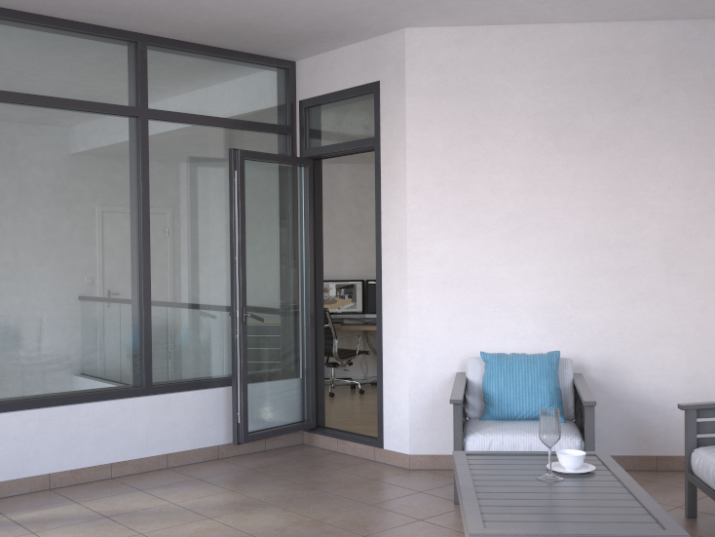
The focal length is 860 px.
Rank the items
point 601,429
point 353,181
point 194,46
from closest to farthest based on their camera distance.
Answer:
point 601,429, point 194,46, point 353,181

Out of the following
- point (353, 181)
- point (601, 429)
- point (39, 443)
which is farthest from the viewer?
point (353, 181)

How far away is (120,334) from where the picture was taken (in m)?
5.65

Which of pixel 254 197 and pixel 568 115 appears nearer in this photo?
pixel 568 115

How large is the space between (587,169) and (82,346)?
11.3 feet

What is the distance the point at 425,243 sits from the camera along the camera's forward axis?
567cm

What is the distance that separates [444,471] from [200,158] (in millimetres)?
2711

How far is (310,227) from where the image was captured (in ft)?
21.0

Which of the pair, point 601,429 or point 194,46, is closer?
point 601,429

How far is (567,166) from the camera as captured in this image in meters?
5.60

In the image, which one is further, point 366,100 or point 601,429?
point 366,100

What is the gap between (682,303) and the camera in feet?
18.2

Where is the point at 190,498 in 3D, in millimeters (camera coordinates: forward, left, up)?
(5034, 977, -1345)

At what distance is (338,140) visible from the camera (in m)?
6.24

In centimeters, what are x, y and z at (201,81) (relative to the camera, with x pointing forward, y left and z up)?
(606, 109, 131)

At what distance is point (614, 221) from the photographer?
5579 mm

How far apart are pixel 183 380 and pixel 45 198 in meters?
1.53

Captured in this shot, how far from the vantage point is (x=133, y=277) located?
18.7ft

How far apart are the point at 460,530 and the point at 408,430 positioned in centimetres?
136

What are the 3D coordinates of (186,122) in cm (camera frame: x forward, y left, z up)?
(597, 118, 101)

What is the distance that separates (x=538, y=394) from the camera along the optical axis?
16.8 feet

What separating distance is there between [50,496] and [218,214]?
7.17ft

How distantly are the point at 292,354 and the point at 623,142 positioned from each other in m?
2.72
